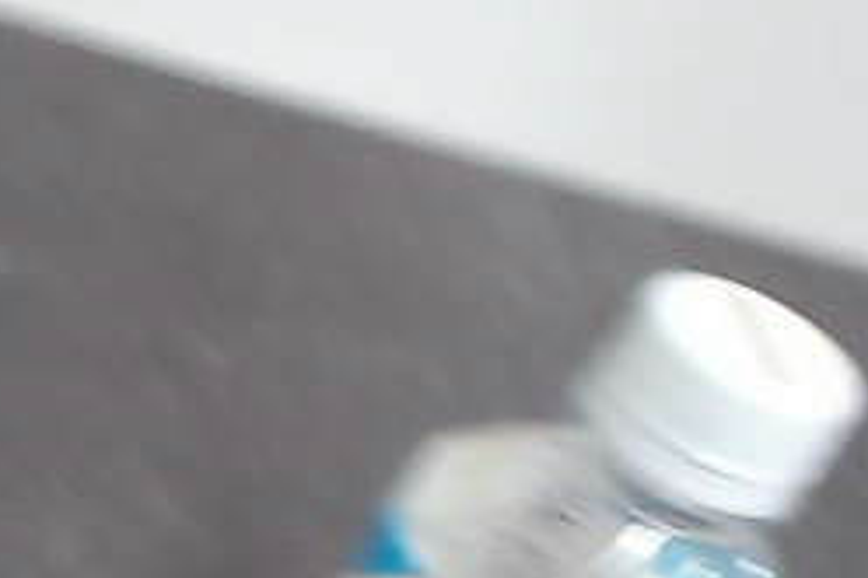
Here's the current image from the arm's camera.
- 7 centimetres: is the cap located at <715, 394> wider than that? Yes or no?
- no
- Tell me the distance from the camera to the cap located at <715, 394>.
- About 19.4 centimetres from the camera.
